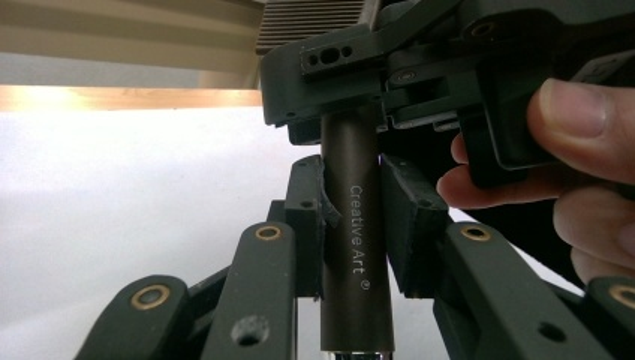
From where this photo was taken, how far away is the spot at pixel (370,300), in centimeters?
8.1 cm.
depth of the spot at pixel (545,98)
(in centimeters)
8.6 cm.
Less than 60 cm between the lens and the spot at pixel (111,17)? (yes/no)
No.
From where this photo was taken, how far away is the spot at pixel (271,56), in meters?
0.090 m.
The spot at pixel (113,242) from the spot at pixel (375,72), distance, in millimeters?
180 mm.
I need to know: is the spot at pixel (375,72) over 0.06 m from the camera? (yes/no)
Yes.
